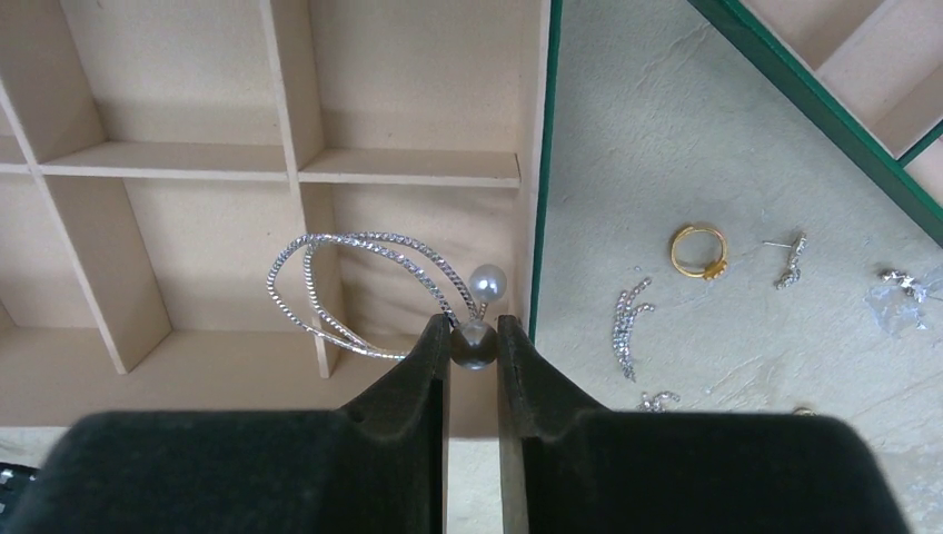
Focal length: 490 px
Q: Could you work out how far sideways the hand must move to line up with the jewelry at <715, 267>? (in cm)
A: 9.8 cm to the right
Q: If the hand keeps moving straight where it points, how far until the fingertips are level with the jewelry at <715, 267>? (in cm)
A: 4.3 cm
